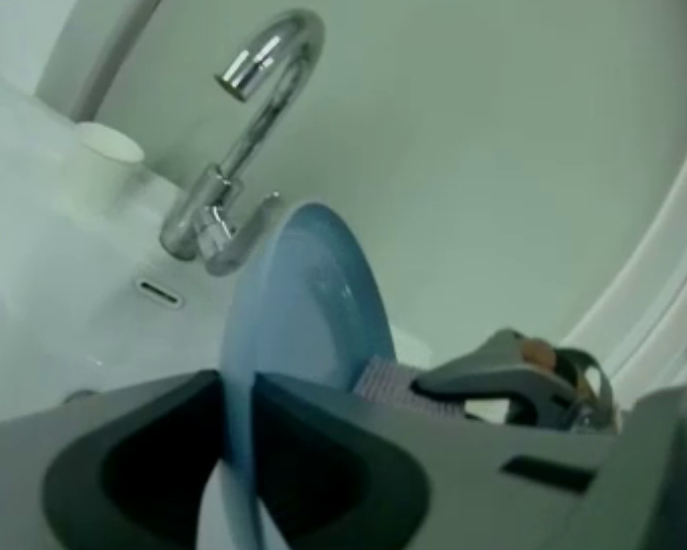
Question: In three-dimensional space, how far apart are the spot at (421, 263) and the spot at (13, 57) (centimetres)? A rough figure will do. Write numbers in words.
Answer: Seventy-eight centimetres.

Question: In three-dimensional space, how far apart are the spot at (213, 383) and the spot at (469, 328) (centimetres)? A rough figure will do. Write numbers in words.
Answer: Eighty-four centimetres.

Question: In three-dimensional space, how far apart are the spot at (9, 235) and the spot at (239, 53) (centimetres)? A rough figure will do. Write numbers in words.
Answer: Twenty-eight centimetres.

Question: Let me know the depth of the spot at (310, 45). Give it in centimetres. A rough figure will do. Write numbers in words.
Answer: Eighteen centimetres.

